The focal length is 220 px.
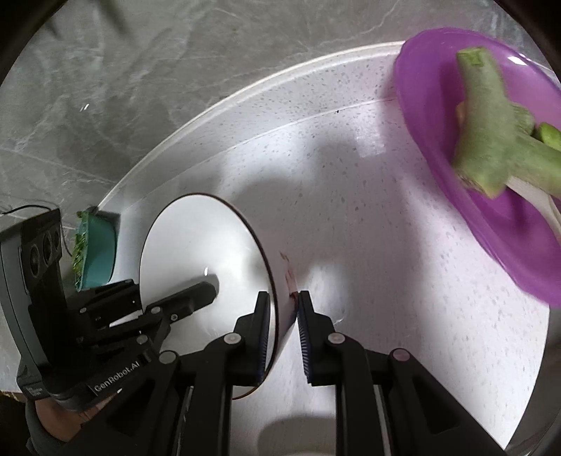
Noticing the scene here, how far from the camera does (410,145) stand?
0.14 metres

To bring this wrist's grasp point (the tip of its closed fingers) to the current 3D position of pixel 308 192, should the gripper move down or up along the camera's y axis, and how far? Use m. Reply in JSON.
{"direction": "up", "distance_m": 0.080}

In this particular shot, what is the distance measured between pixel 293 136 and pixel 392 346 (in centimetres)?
21.0

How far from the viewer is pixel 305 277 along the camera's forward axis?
0.568ft

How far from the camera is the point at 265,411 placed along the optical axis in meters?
0.17

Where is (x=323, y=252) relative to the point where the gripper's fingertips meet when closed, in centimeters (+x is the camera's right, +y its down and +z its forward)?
(3.4, -2.8, 4.1)

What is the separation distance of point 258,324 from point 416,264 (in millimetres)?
120

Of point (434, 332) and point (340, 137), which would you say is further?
point (340, 137)

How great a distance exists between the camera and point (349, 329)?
0.15m

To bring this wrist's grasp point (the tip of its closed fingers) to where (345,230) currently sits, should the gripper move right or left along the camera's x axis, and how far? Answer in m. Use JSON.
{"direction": "right", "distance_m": 0.050}

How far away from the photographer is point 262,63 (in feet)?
0.45

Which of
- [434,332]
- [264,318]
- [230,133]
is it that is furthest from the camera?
[230,133]

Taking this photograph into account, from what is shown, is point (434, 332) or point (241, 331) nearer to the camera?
point (241, 331)

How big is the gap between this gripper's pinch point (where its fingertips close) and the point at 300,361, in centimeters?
7.5

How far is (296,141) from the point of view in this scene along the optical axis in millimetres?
197

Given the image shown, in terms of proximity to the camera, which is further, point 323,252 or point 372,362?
point 323,252

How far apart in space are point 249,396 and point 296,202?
200 millimetres

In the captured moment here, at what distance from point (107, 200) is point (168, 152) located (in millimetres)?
237

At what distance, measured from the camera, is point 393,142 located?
0.15 meters

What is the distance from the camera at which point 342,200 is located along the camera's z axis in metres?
0.17

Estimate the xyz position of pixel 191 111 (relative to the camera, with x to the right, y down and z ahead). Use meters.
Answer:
(-0.095, -0.138, 0.183)

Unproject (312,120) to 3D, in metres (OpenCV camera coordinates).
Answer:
(0.032, -0.122, 0.192)

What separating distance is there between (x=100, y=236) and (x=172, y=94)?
1.184 ft

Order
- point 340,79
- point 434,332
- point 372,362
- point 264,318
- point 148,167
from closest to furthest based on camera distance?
point 372,362 < point 264,318 < point 434,332 < point 340,79 < point 148,167

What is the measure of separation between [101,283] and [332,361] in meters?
0.53

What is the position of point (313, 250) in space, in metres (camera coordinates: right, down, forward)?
(0.027, 0.007, 0.174)

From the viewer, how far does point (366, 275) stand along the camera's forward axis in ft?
0.50
